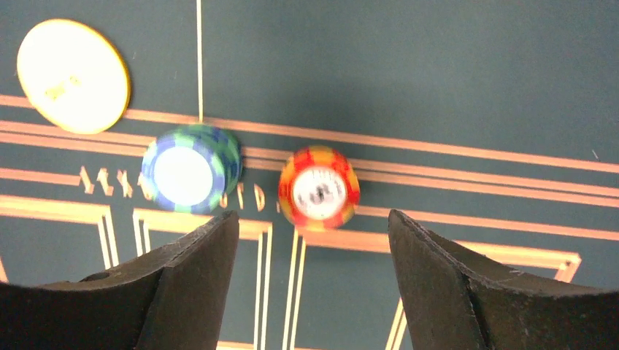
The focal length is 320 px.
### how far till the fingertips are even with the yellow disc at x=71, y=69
52 millimetres

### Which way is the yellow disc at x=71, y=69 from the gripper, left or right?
left

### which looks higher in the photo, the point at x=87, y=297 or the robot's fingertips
the robot's fingertips

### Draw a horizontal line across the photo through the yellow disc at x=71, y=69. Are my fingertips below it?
yes

